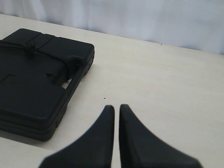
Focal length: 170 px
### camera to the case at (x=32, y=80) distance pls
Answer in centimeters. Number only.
31.7

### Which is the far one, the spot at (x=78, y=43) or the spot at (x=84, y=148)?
spot at (x=78, y=43)

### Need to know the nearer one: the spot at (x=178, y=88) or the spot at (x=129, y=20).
spot at (x=178, y=88)

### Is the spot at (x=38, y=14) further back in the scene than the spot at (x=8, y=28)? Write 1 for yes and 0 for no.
1

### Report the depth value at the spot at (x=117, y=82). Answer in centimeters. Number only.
44.9

